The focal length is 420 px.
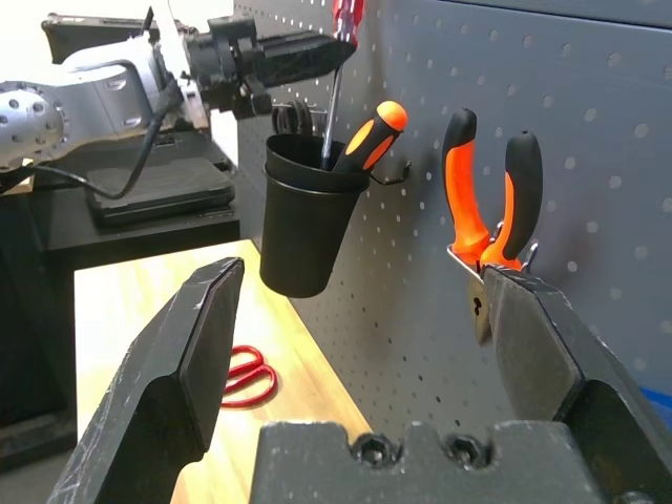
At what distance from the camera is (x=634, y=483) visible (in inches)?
2.69

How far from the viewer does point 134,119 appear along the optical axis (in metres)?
0.284

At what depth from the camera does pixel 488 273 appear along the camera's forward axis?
0.397 feet

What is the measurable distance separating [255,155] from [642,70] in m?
0.546

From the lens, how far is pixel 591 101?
7.78 inches

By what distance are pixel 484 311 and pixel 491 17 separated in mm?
173

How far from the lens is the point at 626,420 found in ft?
0.234

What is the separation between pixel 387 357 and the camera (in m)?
0.409

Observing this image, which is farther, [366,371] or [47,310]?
[47,310]

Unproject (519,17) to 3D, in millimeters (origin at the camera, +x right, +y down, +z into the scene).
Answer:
(101, -124, 224)

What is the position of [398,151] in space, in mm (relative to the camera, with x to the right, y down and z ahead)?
(54, -77, 334)

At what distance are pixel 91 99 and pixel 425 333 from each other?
296mm

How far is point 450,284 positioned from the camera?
0.309m

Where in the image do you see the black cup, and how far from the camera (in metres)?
(303, 225), 0.308 metres

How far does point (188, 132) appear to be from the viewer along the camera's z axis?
1.551m

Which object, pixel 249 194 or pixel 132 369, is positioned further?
pixel 249 194

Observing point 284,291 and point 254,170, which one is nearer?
point 284,291

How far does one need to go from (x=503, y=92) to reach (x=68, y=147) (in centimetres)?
27.7
